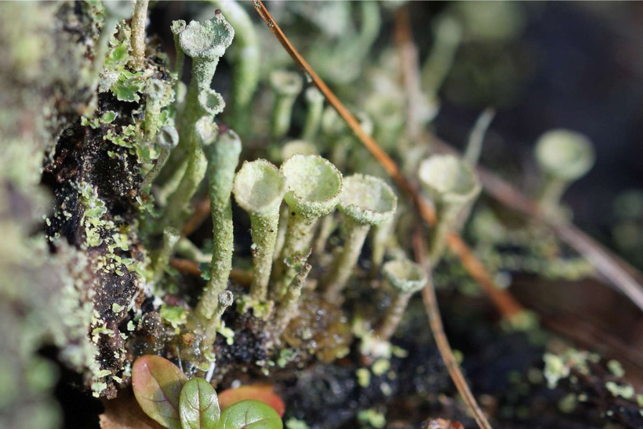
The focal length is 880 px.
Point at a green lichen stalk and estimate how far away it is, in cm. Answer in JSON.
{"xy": [219, 217], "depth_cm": 8.0}
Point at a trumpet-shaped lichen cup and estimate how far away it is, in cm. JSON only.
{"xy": [304, 208], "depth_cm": 8.1}
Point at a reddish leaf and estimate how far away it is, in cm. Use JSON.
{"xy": [252, 394], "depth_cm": 9.0}
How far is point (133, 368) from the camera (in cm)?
8.3
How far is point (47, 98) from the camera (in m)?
0.071
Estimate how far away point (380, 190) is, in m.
0.089
